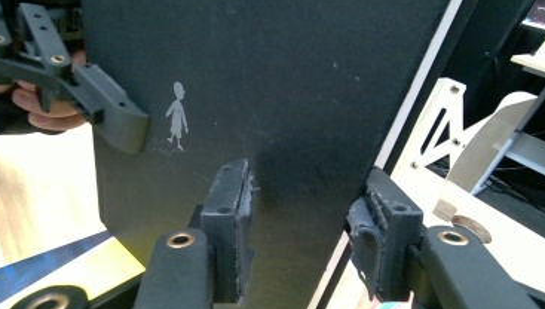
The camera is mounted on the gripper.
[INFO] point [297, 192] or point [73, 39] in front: point [297, 192]
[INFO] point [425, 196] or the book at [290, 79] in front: book at [290, 79]
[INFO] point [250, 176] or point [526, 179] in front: point [250, 176]
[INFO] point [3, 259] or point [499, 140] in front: point [3, 259]
